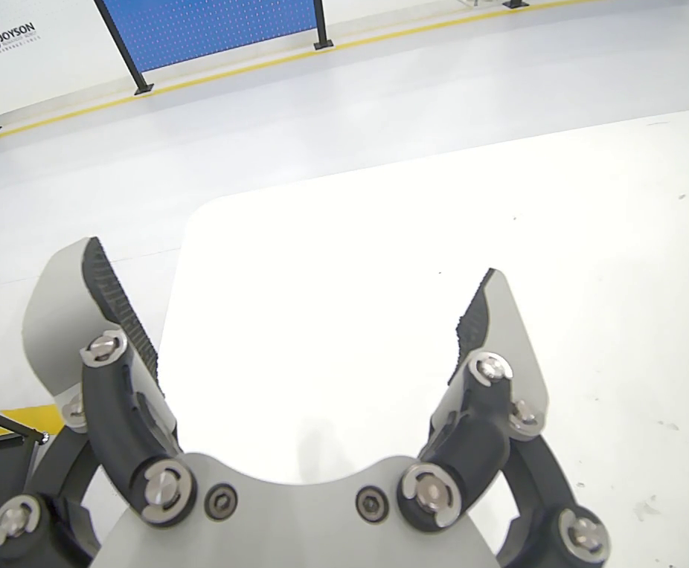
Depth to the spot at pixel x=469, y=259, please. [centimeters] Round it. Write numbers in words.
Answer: thirty-seven centimetres
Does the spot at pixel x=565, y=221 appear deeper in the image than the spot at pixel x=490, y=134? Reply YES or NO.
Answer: NO
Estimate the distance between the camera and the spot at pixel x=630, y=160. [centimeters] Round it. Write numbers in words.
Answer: forty-four centimetres
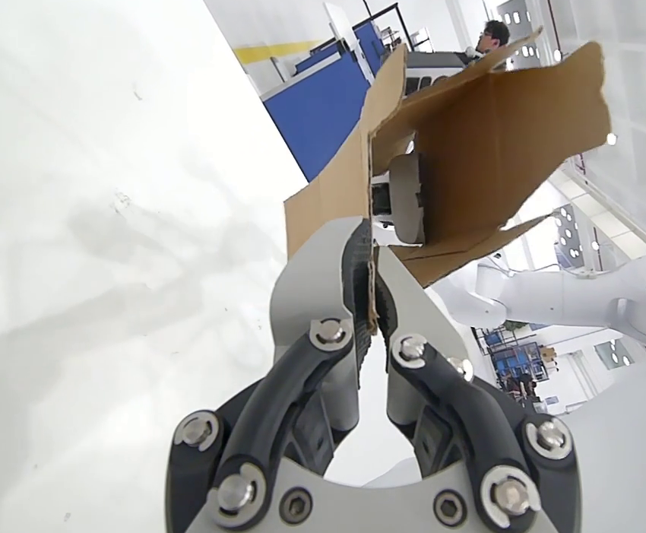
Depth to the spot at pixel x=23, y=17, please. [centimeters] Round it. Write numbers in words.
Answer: thirty centimetres
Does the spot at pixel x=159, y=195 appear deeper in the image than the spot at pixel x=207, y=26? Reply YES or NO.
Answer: NO
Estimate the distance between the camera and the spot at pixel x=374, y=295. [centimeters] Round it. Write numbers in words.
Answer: twelve centimetres
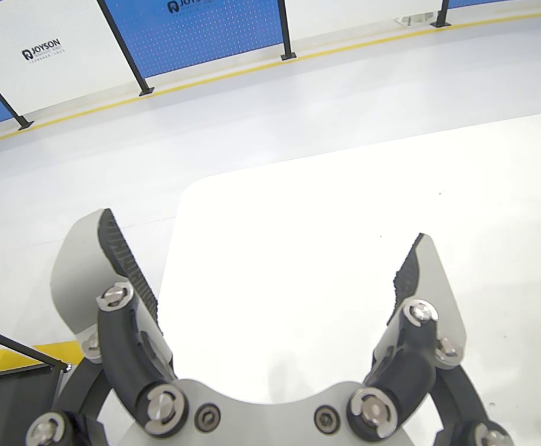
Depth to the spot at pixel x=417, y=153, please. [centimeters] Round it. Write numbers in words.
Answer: forty-four centimetres
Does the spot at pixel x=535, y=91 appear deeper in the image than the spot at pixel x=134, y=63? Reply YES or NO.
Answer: NO
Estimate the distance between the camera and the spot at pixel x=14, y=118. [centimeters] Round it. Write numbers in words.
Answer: two hundred seventy-nine centimetres
